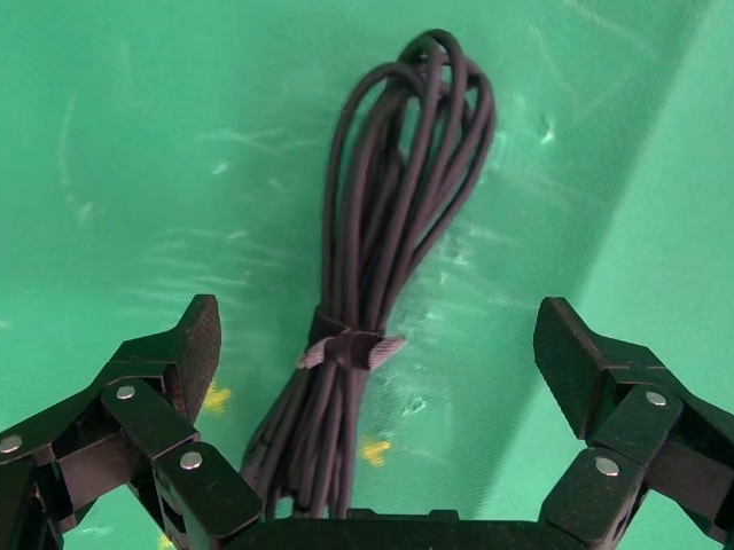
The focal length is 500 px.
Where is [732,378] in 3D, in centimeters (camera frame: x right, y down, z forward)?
(13.7, 3.9, 19.0)

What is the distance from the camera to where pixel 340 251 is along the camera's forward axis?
0.155 m

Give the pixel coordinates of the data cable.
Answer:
[403,195]

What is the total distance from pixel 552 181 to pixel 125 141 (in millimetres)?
143

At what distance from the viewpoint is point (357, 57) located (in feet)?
0.519

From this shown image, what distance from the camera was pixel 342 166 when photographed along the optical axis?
163 millimetres

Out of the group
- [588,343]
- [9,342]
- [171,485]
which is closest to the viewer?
[171,485]

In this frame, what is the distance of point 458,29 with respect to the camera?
0.516ft

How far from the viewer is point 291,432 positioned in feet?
0.565

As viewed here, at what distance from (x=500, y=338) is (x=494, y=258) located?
0.099ft

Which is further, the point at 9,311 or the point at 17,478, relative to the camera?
the point at 9,311

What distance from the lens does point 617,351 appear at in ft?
0.413

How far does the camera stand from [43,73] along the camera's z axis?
0.156 meters

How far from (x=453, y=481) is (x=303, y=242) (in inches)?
4.42

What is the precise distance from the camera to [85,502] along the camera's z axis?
0.100 metres

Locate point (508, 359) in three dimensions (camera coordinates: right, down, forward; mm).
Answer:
(52, 31, 185)

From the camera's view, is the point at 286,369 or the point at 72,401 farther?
the point at 286,369

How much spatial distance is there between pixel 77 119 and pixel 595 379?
172 millimetres
